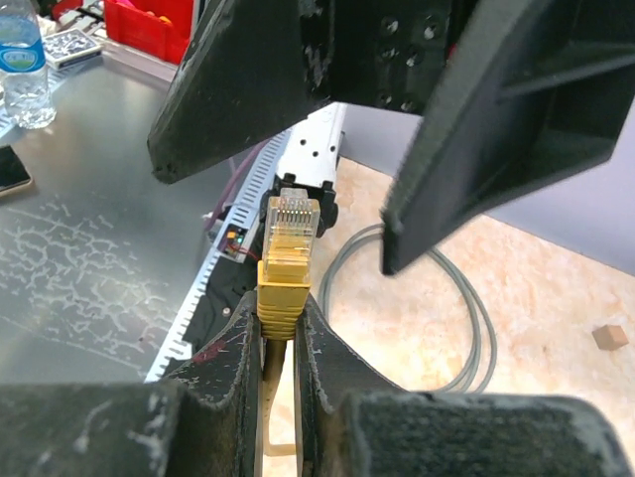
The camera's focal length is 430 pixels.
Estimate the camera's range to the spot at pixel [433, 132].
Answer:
It's 71 mm away.
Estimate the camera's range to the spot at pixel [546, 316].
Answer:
It's 716 mm away.
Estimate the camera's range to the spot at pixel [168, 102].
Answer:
It's 106 mm away.
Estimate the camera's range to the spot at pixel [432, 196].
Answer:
It's 74 mm away.
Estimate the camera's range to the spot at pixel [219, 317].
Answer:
It's 535 mm away.
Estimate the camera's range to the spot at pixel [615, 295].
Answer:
It's 800 mm away.
